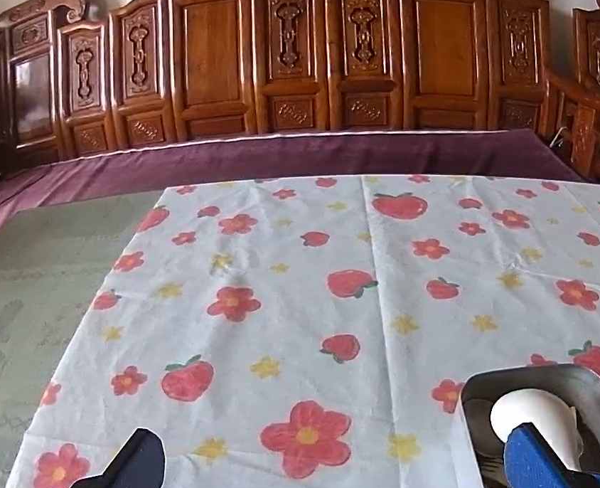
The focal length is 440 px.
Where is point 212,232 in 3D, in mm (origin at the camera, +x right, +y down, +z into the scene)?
(-120, -17, 593)

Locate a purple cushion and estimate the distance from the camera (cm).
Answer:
[301, 145], 118.8 cm

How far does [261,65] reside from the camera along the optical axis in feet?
4.14

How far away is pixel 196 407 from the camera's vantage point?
13.63 inches

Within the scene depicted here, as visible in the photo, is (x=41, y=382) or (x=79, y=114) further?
(x=79, y=114)

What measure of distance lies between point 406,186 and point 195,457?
509mm

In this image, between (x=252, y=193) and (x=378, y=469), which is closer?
(x=378, y=469)

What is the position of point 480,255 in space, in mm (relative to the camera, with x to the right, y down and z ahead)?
(220, 9, 502)

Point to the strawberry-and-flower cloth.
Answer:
(336, 323)

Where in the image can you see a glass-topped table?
(3,323)

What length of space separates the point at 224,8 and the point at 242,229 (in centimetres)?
96.9

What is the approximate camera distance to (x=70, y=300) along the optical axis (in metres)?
0.50

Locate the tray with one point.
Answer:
(592, 386)

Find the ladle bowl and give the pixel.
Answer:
(532, 411)

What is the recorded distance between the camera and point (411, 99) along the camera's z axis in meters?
1.25

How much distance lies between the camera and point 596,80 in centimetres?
114.4

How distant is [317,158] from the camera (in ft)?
3.60

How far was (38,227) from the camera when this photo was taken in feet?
2.28

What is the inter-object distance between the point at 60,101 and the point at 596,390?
5.444 ft

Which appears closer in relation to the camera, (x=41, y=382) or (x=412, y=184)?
(x=41, y=382)

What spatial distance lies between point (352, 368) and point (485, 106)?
3.749 feet

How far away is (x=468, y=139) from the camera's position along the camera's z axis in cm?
116.7
